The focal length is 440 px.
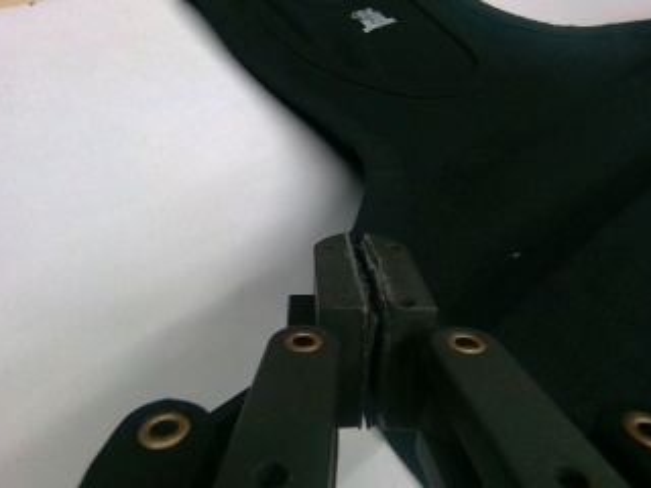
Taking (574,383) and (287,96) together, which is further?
(287,96)

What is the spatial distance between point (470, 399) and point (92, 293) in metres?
0.15

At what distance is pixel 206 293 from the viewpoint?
17.0 centimetres

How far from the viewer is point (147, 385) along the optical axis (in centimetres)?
14.7

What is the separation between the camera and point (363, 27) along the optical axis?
297 millimetres

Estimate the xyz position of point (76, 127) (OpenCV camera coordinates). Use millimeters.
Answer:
(-118, -55, 205)

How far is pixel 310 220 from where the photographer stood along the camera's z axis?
20.0 cm

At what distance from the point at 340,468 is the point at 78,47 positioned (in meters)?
0.25

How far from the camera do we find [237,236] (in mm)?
188

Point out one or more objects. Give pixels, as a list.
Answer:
- small white label [371, 19]

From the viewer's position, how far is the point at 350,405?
0.08 metres

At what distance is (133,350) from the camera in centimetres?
15.3

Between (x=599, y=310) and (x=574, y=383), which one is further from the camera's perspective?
(x=599, y=310)

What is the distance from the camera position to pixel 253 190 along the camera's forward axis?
0.668ft

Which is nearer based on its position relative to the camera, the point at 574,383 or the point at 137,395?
the point at 137,395

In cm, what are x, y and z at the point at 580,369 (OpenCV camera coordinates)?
(10.6, 5.2, 18.4)

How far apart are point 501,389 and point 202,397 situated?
11.3 cm

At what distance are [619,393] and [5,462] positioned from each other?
8.71 inches
